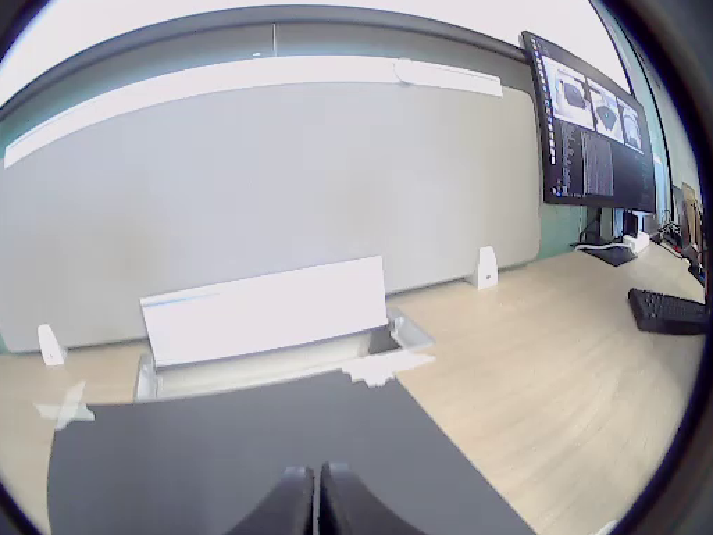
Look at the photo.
Question: Report the point-to-point distance between point (488, 409) and point (341, 70). In millimeters, please.
Answer: Looks like 420 millimeters.

Question: I want the one farther from the camera, point (341, 70) or point (488, 409).
Answer: I'd go with point (341, 70).

Question: Tell me the distance from the viewpoint to point (585, 475). In millimeters, please.
Answer: I'd say 193 millimeters.

Question: Which sits further from the lens, point (592, 211) or point (91, 375)?
Answer: The farther one is point (592, 211).

Question: Distance of point (345, 143) relative to point (592, 211)? In millimeters, please.
Answer: I get 656 millimeters.

Question: Is point (146, 498) farther from the camera than point (345, 143), or is it the other way around?
Answer: Point (345, 143), I'd say.

